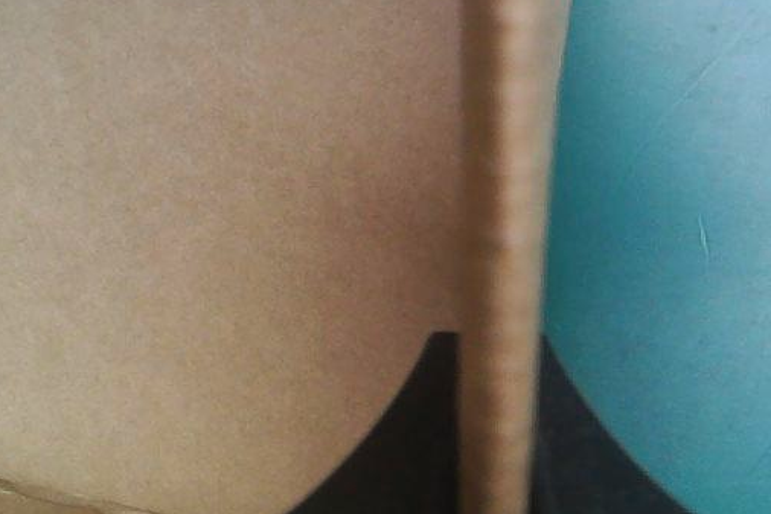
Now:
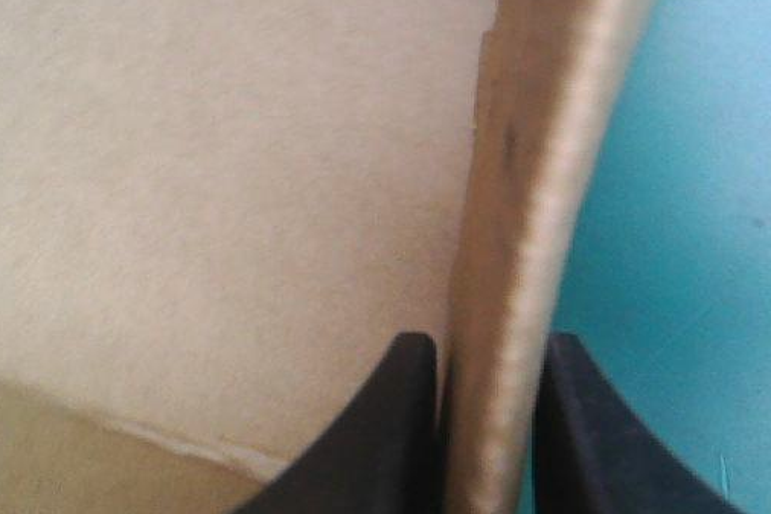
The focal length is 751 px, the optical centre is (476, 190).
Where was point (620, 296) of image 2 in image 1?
[637, 103]
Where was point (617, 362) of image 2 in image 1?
[638, 158]
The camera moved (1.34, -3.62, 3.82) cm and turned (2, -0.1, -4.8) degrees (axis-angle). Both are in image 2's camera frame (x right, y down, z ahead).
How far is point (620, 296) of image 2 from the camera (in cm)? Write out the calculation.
Match in image 1: (637, 103)
Lens distortion: small
With the camera's turn undone = (637, 103) rotated by (-2, 0.1, 4.8) degrees = (643, 143)
Shift in y = 143 - 296 = -153 px
Pixels from centre = 143 - 190 = -47 px
Depth = (focal length * move down - pixels from centre * move ahead) / shift = (751 * (-3.62) - (-47) * 3.82) / (-153) = (-2718.62 - (-179.54)) / (-153) = -2539.08 / (-153) = 16.6 cm
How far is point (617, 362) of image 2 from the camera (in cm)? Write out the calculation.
Match in image 1: (638, 158)
Lens distortion: small
With the camera's turn undone = (638, 158) rotated by (-2, 0.1, 4.8) degrees = (640, 198)
Shift in y = 198 - 362 = -164 px
Pixels from centre = 198 - 190 = 8 px
Depth = (focal length * move down - pixels from centre * move ahead) / shift = (751 * (-3.62) - 8 * 3.82) / (-164) = (-2718.62 - 30.56) / (-164) = -2749.18 / (-164) = 16.8 cm
